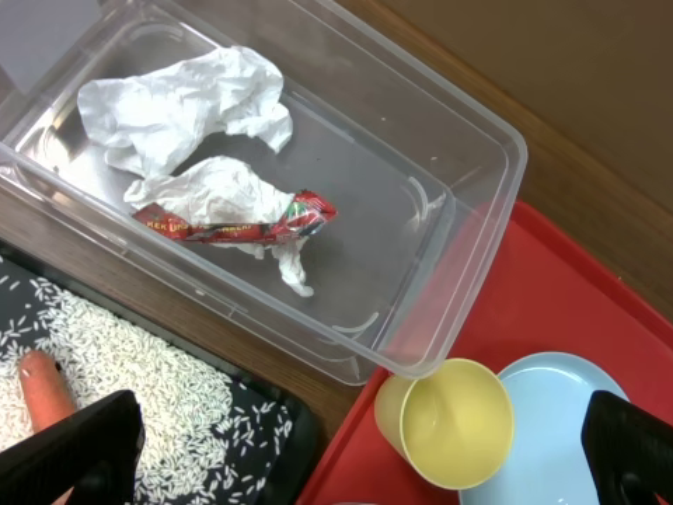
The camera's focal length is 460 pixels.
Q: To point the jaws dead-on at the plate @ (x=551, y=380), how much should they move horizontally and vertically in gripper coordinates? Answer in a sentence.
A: Move 0.162 meters right and 0.201 meters down.
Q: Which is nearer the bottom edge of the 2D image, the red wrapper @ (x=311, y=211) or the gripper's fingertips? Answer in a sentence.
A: The gripper's fingertips are nearer the bottom of the 2D image than the red wrapper @ (x=311, y=211).
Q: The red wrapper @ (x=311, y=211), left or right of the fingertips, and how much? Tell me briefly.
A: For the red wrapper @ (x=311, y=211): 0.036 meters left.
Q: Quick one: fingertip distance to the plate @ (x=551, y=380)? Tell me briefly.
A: About 0.350 meters from the plate @ (x=551, y=380).
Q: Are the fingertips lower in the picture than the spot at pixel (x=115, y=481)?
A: No.
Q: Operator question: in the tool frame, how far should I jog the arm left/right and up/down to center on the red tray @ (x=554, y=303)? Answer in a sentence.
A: Go 0.173 meters right and 0.152 meters down.
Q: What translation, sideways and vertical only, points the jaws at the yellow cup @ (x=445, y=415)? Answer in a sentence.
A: Adjust 0.057 meters right and 0.175 meters down.
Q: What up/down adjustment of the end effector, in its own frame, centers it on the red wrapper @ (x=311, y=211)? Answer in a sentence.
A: The gripper should go 0.036 meters down.
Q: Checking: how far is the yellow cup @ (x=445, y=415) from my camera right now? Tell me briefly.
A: Estimated at 0.325 meters.
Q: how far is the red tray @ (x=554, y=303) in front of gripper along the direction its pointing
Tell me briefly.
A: About 0.284 meters along the axis.
